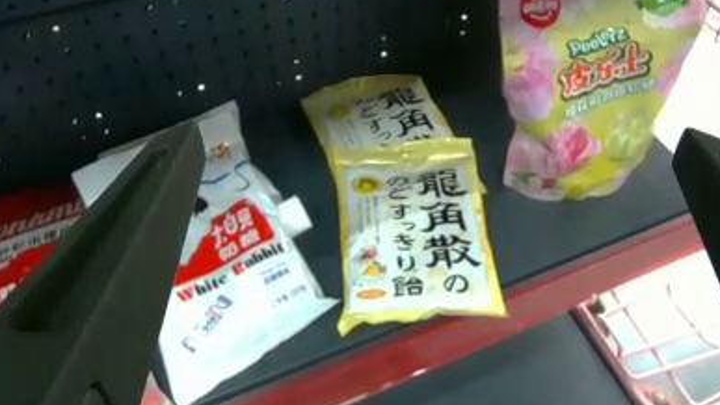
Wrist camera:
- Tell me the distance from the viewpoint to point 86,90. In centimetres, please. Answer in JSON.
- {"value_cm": 55.5}
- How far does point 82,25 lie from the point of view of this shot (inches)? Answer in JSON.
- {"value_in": 20.1}
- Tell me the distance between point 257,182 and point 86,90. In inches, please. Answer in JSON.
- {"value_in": 7.1}
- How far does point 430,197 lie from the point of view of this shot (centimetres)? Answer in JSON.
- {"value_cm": 53.5}
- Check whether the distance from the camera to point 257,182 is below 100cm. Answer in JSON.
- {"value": true}
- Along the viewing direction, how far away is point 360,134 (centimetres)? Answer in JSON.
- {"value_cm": 59.6}
